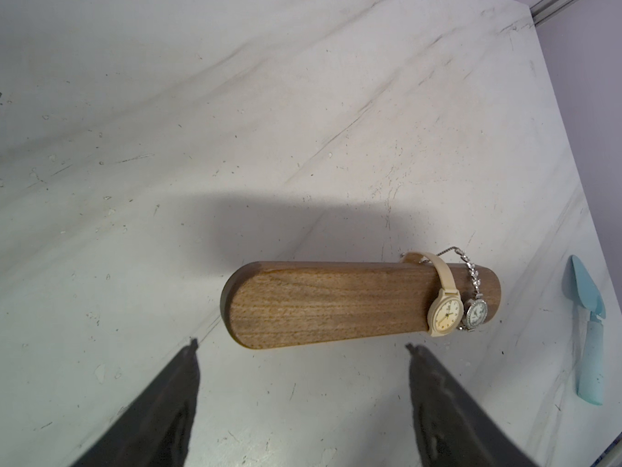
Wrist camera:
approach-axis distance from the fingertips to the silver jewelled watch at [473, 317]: 13 cm
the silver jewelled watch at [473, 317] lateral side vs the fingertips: Right
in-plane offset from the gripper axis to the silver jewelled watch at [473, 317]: Right: 14 cm, then down: 13 cm
